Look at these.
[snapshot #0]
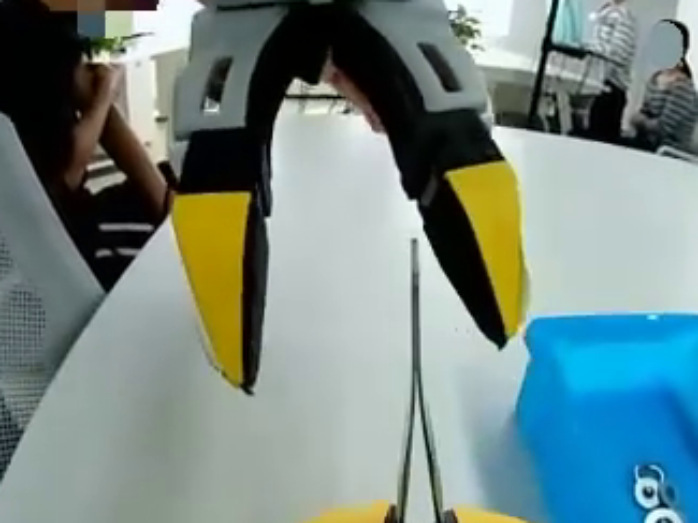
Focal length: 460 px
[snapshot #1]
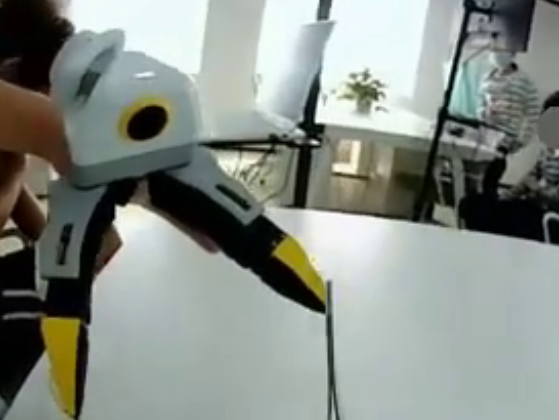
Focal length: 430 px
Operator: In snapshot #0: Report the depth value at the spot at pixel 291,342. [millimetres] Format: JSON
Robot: {"value_mm": 257}
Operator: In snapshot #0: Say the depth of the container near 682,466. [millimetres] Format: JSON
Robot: {"value_mm": 164}
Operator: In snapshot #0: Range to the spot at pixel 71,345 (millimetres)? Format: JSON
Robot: {"value_mm": 268}
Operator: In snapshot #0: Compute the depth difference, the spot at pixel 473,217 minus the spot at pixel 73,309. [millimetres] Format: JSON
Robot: {"value_mm": -162}
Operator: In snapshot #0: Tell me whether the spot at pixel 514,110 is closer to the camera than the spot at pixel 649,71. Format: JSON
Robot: {"value": false}
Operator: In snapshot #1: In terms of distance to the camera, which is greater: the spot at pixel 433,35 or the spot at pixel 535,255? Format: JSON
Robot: {"value": "spot at pixel 433,35"}
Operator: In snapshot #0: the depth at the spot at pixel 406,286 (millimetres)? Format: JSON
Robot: {"value_mm": 306}
